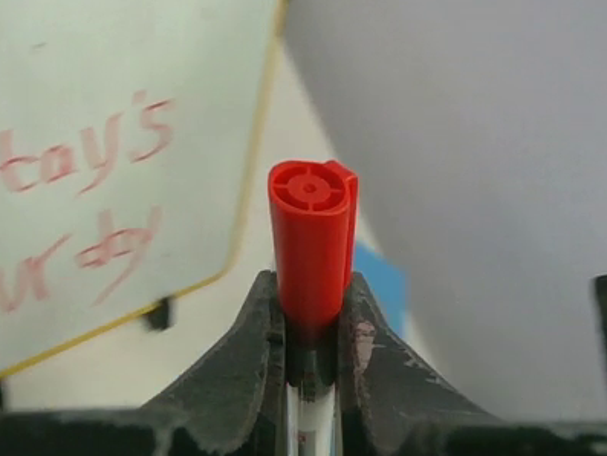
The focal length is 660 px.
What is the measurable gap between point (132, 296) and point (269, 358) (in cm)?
45.9

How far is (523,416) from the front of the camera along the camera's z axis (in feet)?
2.705

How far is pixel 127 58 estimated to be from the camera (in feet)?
1.398

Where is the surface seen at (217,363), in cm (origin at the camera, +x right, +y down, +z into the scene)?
(-1.2, 1.9, 9.5)

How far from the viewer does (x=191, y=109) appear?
49.4cm

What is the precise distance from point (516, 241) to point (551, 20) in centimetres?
26.8

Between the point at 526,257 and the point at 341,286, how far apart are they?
0.745m

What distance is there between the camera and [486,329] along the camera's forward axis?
849 mm

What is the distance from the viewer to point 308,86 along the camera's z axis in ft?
3.341

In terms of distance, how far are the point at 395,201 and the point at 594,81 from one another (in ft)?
1.008

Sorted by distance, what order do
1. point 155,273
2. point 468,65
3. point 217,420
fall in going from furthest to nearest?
point 468,65
point 155,273
point 217,420

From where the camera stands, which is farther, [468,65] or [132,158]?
[468,65]

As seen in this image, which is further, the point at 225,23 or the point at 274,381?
the point at 225,23

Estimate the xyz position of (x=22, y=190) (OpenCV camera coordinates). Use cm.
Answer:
(-17.1, -2.3, 40.7)

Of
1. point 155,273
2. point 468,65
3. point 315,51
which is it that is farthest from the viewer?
point 315,51

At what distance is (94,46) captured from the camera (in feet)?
1.316

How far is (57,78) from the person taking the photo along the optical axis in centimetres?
39.2

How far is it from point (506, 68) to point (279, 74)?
1.009 ft

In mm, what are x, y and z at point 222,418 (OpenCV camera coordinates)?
(-9, 21, 75)

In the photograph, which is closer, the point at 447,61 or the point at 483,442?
the point at 483,442

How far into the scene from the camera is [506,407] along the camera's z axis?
83.8cm

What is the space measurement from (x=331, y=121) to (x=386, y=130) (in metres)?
0.103

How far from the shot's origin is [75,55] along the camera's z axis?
1.291 feet
